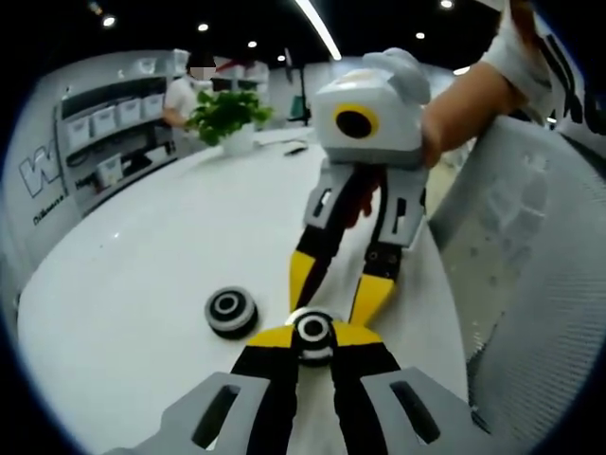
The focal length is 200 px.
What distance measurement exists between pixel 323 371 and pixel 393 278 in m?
0.077

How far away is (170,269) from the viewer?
0.660ft

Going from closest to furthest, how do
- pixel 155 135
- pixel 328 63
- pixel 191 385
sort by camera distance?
pixel 191 385 → pixel 155 135 → pixel 328 63

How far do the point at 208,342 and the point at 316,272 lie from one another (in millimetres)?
105

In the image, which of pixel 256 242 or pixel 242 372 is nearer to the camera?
pixel 242 372

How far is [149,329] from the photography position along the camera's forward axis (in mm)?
129

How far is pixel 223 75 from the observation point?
245.1 centimetres

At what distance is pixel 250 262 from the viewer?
208mm

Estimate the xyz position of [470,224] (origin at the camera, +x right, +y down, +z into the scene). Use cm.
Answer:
(20.9, -1.2, 20.0)

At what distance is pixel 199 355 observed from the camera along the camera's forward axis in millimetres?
117

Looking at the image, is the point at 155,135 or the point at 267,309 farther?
the point at 155,135

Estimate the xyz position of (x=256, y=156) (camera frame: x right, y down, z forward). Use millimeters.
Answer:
(-194, -281, 684)

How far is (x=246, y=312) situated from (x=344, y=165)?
13.5 cm

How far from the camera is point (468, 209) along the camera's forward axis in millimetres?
202

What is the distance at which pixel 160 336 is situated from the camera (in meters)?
0.125

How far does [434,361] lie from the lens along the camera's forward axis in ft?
0.335

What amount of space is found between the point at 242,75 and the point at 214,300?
4.083 m

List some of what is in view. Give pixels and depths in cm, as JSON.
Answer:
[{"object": "potted plant", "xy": [227, 119], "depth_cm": 62.9}]
